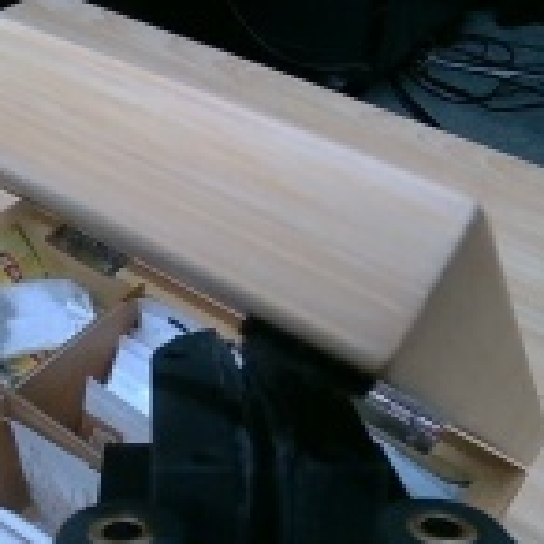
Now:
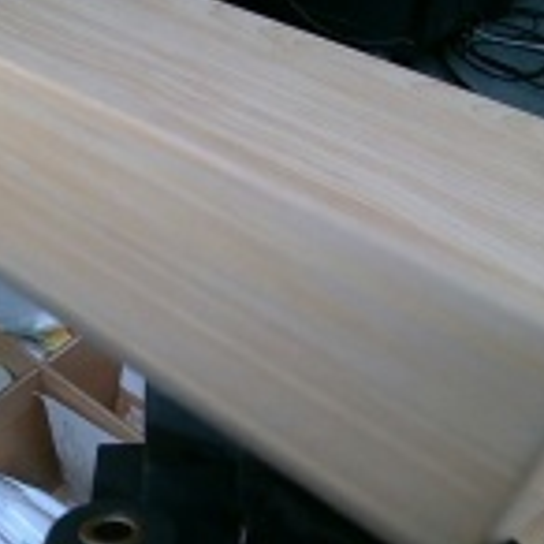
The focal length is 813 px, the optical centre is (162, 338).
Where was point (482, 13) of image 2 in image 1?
[434, 38]
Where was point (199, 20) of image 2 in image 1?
[156, 54]
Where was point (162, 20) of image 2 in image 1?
[120, 54]
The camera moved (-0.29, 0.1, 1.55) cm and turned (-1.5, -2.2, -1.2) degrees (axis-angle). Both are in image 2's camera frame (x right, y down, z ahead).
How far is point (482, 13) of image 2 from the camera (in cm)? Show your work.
Same point in image 1: (434, 38)
Lens distortion: small
Without the rotation = (434, 38) rotated by (1.5, 2.2, 1.2) degrees = (479, 15)
Parallax in x = 479 − 482 = -3 px, too small to triangulate
Estimated depth ≈ 195.9 cm
